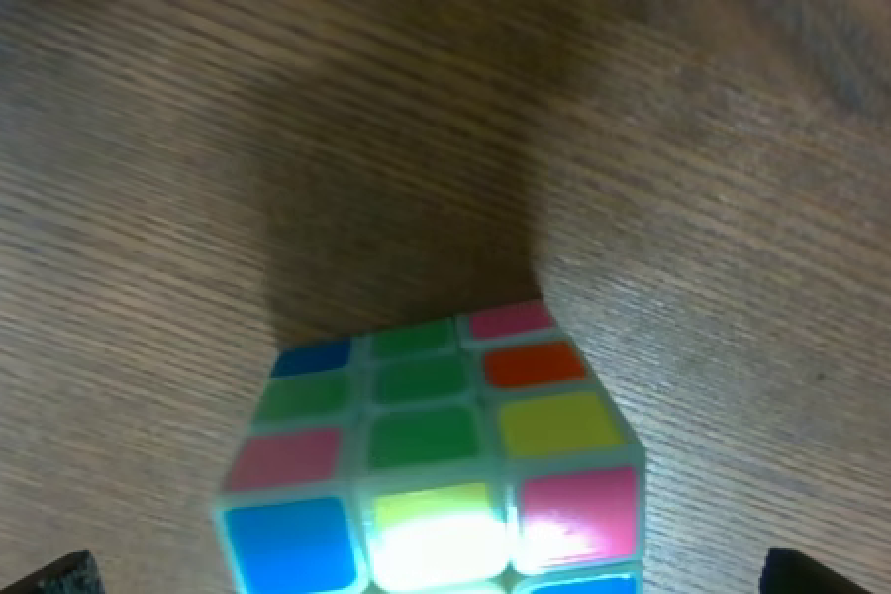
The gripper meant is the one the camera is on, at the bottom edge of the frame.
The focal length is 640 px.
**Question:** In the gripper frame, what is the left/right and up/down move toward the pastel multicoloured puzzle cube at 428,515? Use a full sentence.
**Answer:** To face the pastel multicoloured puzzle cube at 428,515 head-on, the hand should translate 0.2cm to the right and 1.8cm up.

